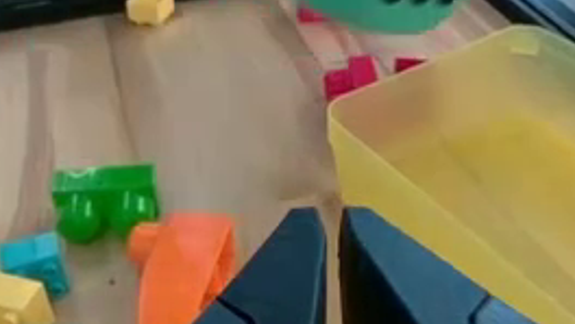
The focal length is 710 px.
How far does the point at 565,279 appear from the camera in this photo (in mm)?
410

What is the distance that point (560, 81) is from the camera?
0.505 m

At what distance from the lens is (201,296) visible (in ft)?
1.199

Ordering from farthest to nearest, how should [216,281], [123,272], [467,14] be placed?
[467,14] → [123,272] → [216,281]

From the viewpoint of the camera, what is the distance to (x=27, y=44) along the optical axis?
0.624 m

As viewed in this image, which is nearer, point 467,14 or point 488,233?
point 488,233

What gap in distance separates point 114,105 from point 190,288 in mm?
228

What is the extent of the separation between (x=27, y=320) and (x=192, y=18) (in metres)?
0.361

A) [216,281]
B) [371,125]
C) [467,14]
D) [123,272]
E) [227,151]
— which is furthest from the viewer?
[467,14]

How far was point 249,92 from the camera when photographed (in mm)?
559

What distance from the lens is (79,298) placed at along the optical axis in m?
0.404

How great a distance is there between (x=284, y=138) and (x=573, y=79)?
208 mm

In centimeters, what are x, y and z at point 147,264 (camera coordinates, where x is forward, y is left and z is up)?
(38.1, 7.5, -5.4)

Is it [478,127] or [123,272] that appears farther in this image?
[478,127]

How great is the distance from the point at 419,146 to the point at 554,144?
97mm

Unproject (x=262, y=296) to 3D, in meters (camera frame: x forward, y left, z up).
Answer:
(0.076, 0.003, -0.014)

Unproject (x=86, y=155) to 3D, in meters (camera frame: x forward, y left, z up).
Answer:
(0.502, 0.143, 0.005)

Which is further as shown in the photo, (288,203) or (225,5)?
(225,5)

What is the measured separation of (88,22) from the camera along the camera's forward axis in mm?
654

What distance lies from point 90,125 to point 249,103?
0.398 feet

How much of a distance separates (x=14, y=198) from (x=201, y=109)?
0.496ft

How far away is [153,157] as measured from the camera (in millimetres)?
499

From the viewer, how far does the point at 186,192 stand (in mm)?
470
